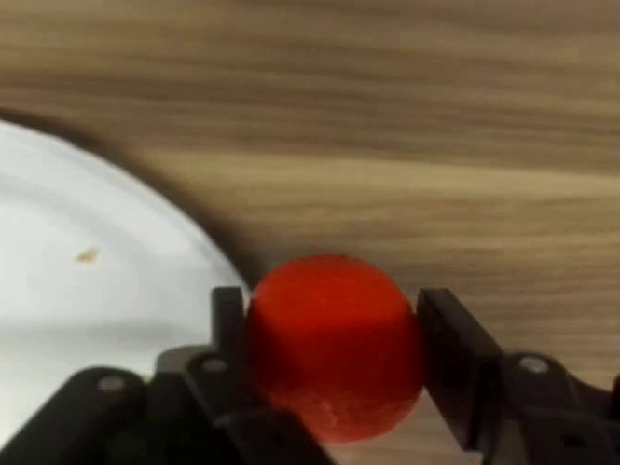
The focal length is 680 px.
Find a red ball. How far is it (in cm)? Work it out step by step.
Pixel: (332, 322)
Endpoints: (323, 256), (344, 442)
Span in pixels = sqrt((344 - 323)^2 + (442 - 256)^2) = 187 px
Real span: about 4.3 cm
Depth = focal length * real span / span in pixels = 680 * 4.3 / 187 = 15.6 cm
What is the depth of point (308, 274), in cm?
16.1
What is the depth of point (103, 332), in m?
0.233
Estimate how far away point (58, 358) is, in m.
0.239
